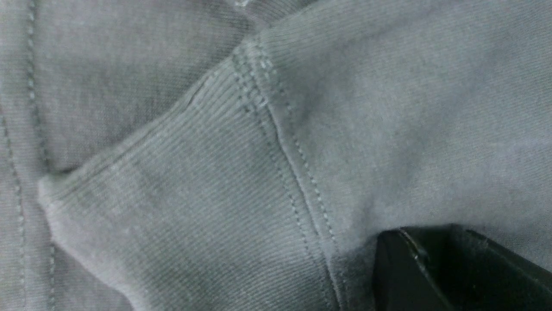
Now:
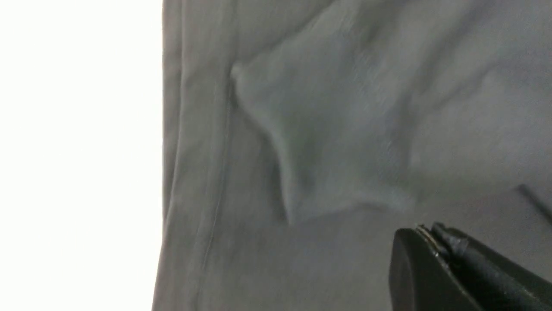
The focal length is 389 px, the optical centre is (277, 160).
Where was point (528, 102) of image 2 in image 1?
out of view
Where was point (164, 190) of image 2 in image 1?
out of view
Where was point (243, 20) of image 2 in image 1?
[43, 97]
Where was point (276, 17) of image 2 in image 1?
[115, 88]
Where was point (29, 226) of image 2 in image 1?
out of view
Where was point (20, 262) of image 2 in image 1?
out of view
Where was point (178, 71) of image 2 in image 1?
out of view
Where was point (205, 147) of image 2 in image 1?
out of view
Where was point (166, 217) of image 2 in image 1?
out of view
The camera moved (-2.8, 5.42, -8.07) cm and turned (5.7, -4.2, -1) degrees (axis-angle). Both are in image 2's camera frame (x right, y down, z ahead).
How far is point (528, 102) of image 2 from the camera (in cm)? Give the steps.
In image 1: out of view, so can't triangulate
Depth by eye: about 19.4 cm
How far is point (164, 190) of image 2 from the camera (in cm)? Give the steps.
In image 1: out of view, so can't triangulate
Depth by eye: about 17.5 cm
